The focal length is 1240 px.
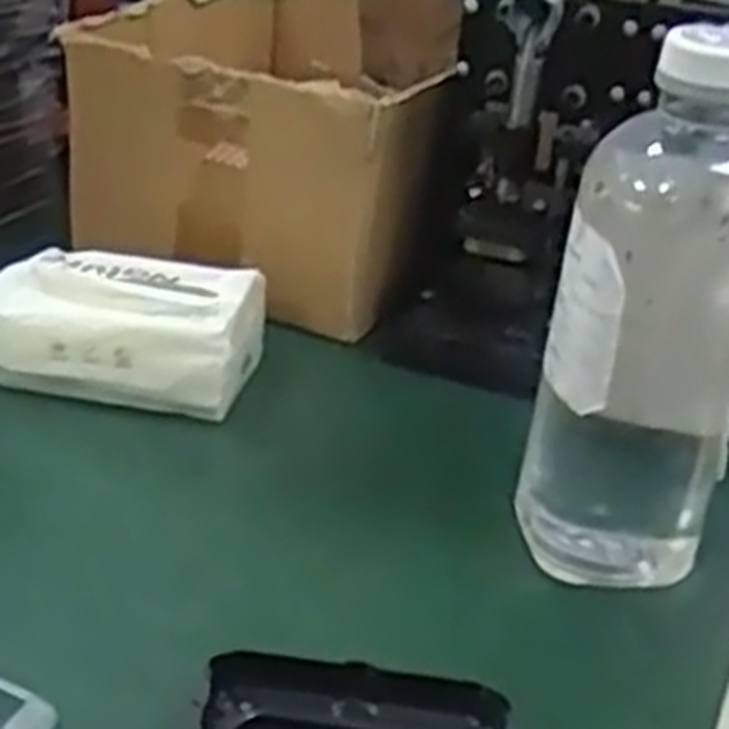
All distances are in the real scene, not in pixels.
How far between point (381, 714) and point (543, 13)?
0.37m

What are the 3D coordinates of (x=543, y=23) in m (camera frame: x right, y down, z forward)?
(0.091, -0.174, 0.651)

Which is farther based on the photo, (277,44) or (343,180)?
(277,44)

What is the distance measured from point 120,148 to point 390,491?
0.922 feet

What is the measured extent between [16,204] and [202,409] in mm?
311

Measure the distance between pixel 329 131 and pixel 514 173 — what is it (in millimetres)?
104

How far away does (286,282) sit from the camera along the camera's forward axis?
0.73 metres

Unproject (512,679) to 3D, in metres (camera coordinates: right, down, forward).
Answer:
(0.058, 0.125, 0.502)

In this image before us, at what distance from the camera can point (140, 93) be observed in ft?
2.37

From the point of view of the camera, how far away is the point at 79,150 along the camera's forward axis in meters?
0.75

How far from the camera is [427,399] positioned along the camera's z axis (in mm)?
697

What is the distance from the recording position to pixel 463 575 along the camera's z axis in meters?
0.56

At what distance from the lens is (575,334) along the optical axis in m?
0.52

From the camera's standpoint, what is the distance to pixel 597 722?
1.597ft

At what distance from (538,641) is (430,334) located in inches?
9.48

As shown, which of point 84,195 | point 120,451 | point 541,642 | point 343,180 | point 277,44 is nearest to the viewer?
point 541,642

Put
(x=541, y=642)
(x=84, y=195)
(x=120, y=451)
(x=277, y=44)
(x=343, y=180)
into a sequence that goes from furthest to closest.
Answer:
(x=277, y=44)
(x=84, y=195)
(x=343, y=180)
(x=120, y=451)
(x=541, y=642)

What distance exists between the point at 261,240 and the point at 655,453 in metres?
0.27

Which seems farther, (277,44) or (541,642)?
(277,44)

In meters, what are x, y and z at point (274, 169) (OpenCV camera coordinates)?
(-0.053, -0.113, 0.719)

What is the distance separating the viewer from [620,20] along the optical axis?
2.222 feet

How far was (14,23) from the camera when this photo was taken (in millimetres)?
826
